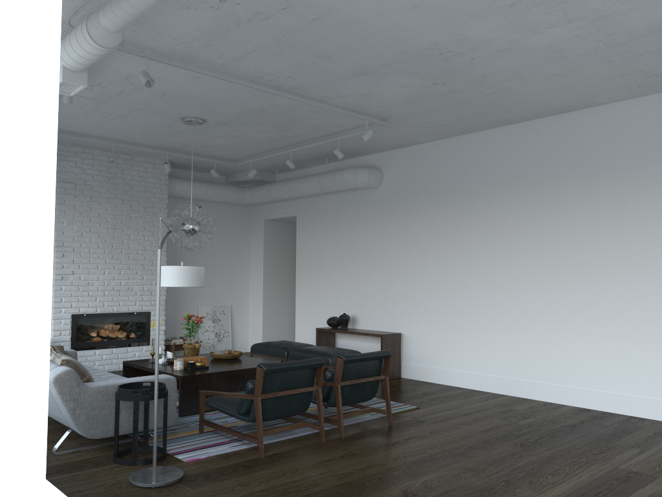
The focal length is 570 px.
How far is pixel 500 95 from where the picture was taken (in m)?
5.82

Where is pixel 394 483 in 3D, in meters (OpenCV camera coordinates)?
(0.42, 1.55, 3.79)

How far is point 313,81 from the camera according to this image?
545 cm

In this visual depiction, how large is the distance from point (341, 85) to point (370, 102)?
0.61 m

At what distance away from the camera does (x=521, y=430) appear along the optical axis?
5187 millimetres

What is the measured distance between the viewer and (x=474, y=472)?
4033 mm

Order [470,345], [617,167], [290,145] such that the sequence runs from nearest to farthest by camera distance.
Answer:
1. [617,167]
2. [470,345]
3. [290,145]

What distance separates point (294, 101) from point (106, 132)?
284cm

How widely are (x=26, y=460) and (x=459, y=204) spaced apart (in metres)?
6.12

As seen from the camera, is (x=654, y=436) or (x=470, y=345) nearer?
(x=654, y=436)

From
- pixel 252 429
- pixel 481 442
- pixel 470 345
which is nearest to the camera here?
pixel 481 442

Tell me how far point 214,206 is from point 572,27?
722cm

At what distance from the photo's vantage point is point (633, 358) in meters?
5.78

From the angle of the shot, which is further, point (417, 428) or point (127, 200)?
point (127, 200)

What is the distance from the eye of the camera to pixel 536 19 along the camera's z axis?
4127 millimetres

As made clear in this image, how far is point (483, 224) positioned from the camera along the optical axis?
7.12 metres

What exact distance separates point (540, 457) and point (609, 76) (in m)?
3.43

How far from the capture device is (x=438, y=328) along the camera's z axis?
7.55 metres

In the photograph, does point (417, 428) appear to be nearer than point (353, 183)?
Yes

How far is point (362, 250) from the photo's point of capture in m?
8.64

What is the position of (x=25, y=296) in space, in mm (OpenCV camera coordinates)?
(-1124, 175, 2109)

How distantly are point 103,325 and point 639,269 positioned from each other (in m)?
6.93

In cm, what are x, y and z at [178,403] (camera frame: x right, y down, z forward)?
(-164, 166, 614)
